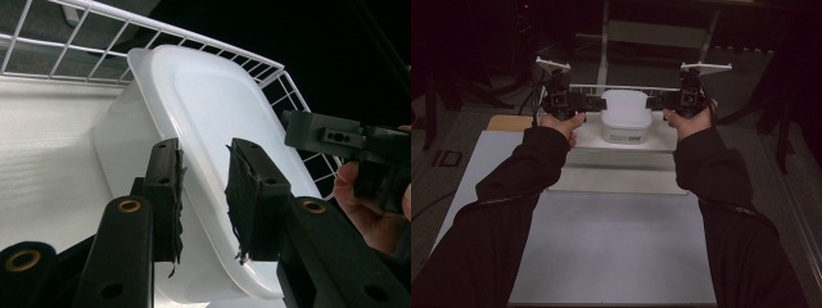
quick q: pixel (341, 185) farther from cam than pixel (139, 245)?

yes

Quick one: depth of pixel (300, 117)?

around 18.2 cm

So how far away from us is pixel (372, 230) in this picture?

around 24.1 cm

I want to know how far pixel (121, 233) is from the camera.

around 6.0 cm

Find the depth of pixel (400, 228).

around 23.1 cm

Estimate how far from the lens pixel (385, 236) is.

around 23.6 cm

